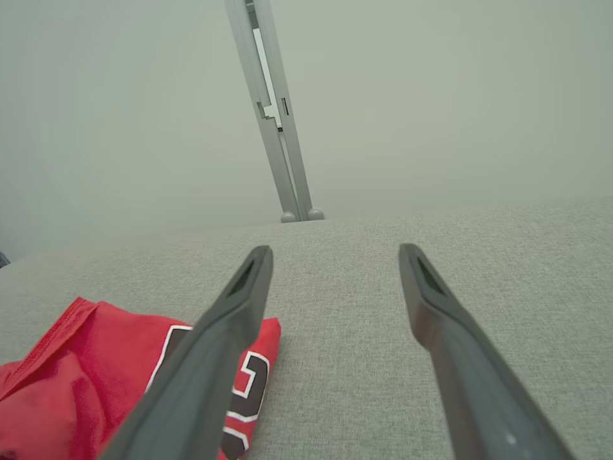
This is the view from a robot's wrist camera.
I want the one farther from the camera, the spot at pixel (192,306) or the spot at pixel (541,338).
the spot at pixel (192,306)
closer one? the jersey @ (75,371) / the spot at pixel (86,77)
the jersey @ (75,371)
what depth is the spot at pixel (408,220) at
15.6 inches
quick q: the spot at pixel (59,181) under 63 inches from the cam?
yes
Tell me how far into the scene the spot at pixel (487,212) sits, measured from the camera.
14.8 inches
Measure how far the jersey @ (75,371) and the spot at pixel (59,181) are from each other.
33.5 inches
